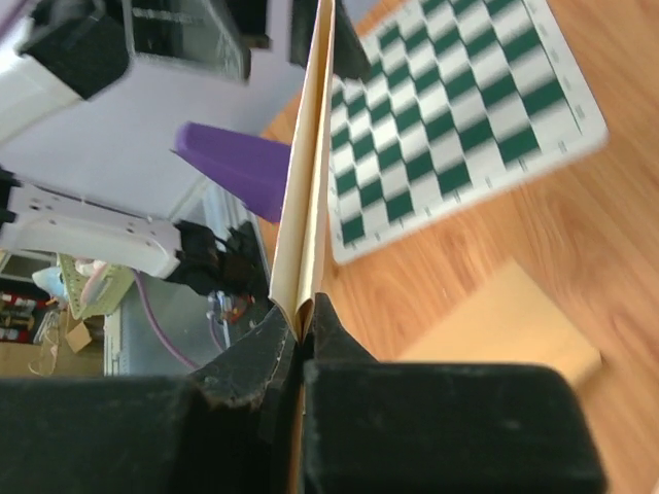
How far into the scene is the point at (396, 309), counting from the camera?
19.8 inches
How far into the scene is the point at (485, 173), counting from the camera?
18.4 inches
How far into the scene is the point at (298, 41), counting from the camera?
11.4 inches
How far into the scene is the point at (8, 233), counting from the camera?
17.9 inches
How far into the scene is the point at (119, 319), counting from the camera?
39.9 inches
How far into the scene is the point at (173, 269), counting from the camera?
23.1 inches
